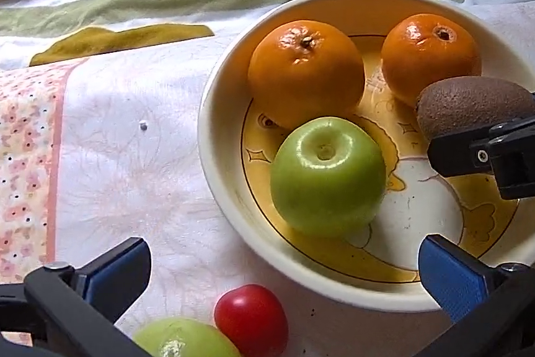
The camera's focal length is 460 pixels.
In this wrist photo, which way must the white bowl seen at (x=372, y=271) be shifted sideways to sit at the horizontal centre?

Left.

In image coordinates, must the white bowl seen at (x=372, y=271) move up or down to reach the green apple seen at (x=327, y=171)?

Up.

In the robot's view, is the green apple wider than 3 cm?

Yes.

